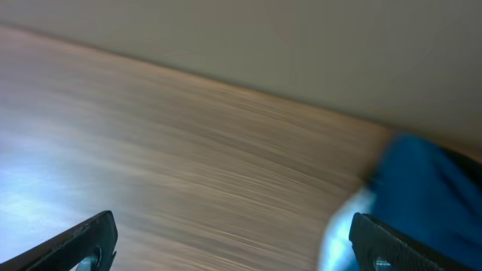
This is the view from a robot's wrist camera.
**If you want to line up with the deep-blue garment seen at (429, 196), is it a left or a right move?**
right

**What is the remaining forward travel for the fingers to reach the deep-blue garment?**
0.158 m

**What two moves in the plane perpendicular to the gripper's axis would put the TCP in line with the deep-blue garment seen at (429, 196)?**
0.223 m right; 0.112 m down

